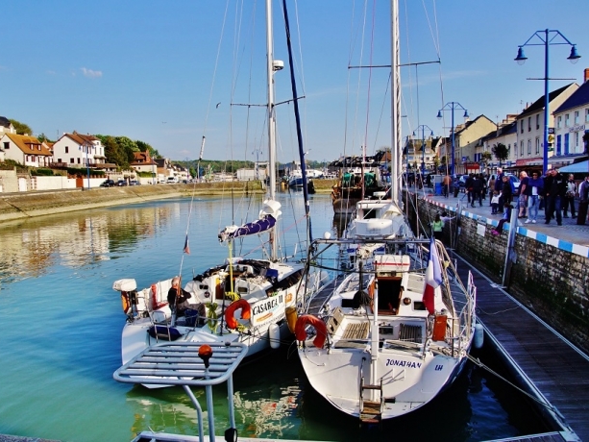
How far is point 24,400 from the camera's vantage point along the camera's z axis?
1159 cm

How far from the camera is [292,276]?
54.2 ft

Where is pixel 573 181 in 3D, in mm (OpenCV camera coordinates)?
(12629, -1808, 24040)

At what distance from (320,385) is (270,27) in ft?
42.3

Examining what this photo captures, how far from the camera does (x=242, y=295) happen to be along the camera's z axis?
1442 cm

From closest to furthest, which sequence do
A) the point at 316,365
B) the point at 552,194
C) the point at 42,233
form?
1. the point at 316,365
2. the point at 552,194
3. the point at 42,233

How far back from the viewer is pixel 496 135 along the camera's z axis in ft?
242

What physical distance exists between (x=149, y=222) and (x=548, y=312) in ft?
146

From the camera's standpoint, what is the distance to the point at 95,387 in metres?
12.2

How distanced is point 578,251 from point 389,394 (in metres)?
6.36

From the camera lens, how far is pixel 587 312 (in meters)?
11.7

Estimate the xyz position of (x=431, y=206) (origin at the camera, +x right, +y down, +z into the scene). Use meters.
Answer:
(9.47, -1.03, 36.28)

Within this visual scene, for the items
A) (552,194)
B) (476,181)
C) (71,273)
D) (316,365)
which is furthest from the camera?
(476,181)

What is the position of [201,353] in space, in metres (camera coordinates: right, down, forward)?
(-0.81, 1.15, 4.49)

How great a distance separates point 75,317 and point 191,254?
13433 millimetres

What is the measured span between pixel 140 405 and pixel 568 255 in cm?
1075

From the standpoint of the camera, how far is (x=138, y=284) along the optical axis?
75.8 feet

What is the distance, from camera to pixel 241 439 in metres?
6.81

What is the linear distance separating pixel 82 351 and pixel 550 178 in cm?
1630

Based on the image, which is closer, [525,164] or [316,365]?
[316,365]

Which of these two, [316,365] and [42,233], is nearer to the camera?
[316,365]

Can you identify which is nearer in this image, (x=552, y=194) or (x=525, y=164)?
(x=552, y=194)

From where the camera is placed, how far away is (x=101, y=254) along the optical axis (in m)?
32.0
